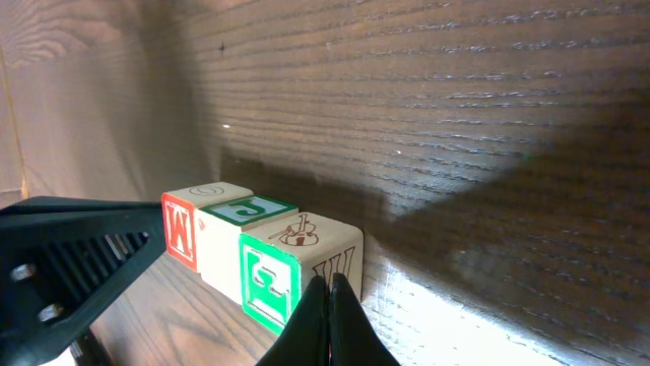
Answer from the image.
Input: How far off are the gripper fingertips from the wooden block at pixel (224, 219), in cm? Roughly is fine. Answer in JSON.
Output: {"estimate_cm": 4}
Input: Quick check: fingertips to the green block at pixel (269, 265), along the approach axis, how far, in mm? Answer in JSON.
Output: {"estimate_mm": 7}
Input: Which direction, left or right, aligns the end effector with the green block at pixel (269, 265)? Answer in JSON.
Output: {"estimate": "left"}
